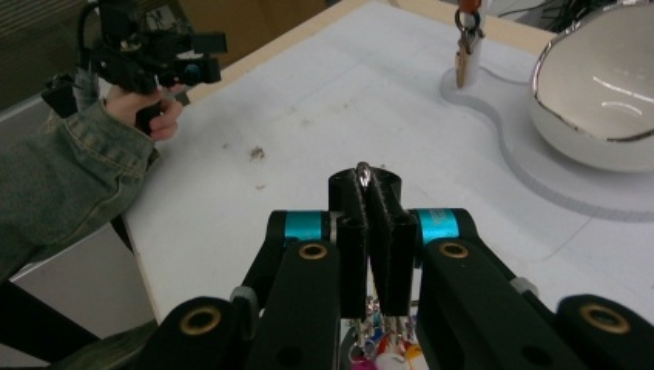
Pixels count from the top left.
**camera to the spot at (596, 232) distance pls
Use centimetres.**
26.4 cm or so.

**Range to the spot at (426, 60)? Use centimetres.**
Roughly 44.8 cm from the viewpoint.

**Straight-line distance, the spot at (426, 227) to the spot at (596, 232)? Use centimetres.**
Around 26.4 cm.

